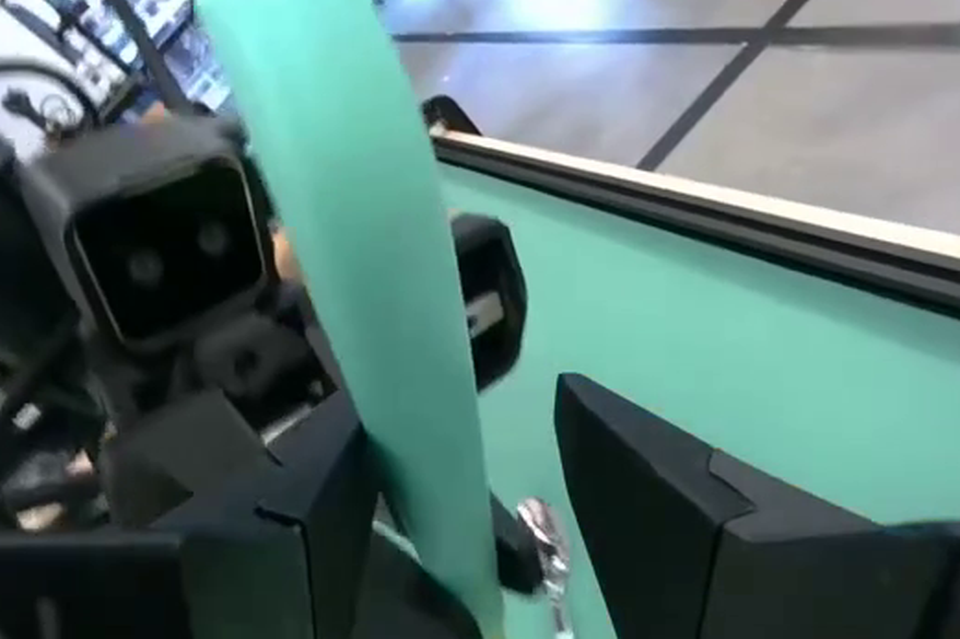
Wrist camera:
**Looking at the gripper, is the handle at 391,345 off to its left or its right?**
left

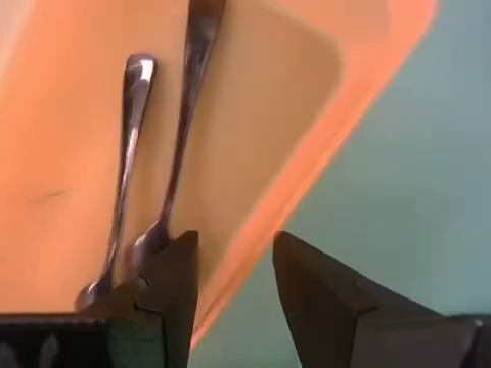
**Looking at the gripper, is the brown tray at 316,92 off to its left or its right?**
right

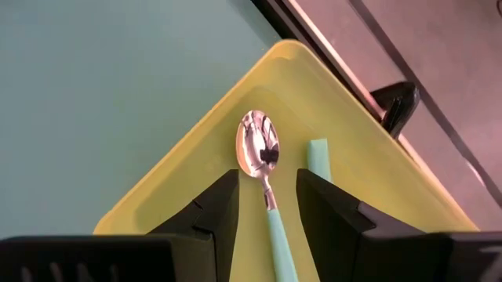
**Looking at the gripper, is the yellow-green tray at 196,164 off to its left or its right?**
left

